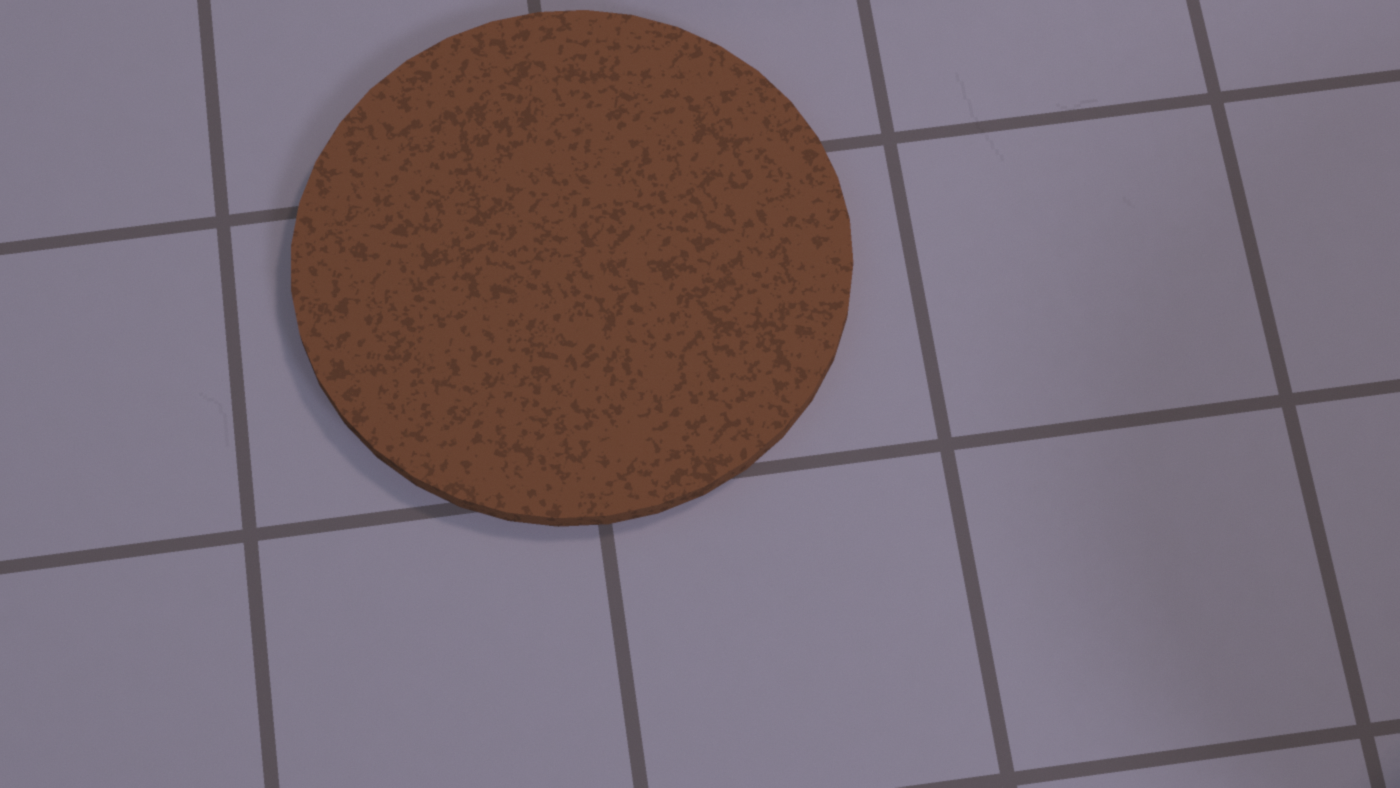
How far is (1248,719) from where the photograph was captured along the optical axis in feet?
1.571

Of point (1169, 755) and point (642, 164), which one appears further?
point (642, 164)

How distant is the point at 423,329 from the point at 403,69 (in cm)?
5.0

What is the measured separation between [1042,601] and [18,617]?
16.7cm

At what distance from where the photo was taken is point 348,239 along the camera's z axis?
0.508 metres

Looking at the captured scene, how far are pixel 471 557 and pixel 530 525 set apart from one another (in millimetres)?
11

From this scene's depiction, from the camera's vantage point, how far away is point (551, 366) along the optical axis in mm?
498

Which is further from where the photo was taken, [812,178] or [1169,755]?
[812,178]

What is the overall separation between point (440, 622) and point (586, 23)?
11.2cm

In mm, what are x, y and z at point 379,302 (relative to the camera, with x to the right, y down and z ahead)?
(-54, -15, 503)

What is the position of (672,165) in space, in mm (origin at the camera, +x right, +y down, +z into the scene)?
(-5, -39, 513)

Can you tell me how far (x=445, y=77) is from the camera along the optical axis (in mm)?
520

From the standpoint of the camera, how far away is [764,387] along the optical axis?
1.630 feet

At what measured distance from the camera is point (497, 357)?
1.637 feet

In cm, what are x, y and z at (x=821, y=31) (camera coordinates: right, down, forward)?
(2.2, -6.4, 52.8)

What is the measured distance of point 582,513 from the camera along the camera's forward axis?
0.488m

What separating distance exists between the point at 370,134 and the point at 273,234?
24 mm

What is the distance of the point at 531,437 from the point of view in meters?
0.493

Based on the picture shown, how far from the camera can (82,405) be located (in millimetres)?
500

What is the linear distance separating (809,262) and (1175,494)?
0.239 feet

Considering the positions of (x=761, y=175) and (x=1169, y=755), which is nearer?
(x=1169, y=755)
